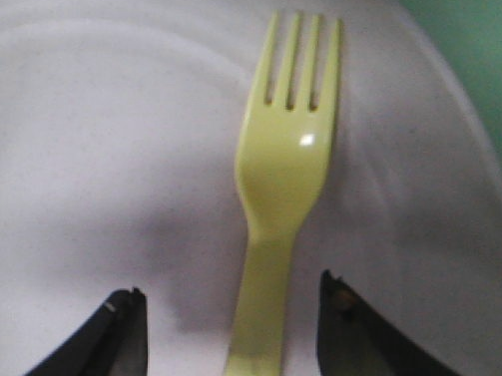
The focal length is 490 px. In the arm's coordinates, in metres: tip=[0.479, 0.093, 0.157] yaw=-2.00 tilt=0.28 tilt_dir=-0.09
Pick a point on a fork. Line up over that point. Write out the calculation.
Fork: pixel (281, 161)
Spot straight below the gripper: (239, 292)
Offset right in the picture ≈ 0.012 m
Offset up in the picture ≈ 0.037 m
Picture right, in the arm's axes = (cos(yaw), sin(yaw)) = (cos(-2.00), sin(-2.00)) = (-0.416, -0.909)
Picture up, in the arm's axes = (-sin(yaw), cos(yaw)) = (0.909, -0.416)
Move = offset right · picture right + offset up · picture up = 0.012 · (-0.416, -0.909) + 0.037 · (0.909, -0.416) = (0.029, -0.026) m
Goal = tip + move = (0.479, 0.093) + (0.029, -0.026) = (0.508, 0.067) m
Length of the move = √(0.029² + (-0.026)²) = 0.039 m
Already lined up (within 0.02 m)? 0.039 ≥ 0.02, so no
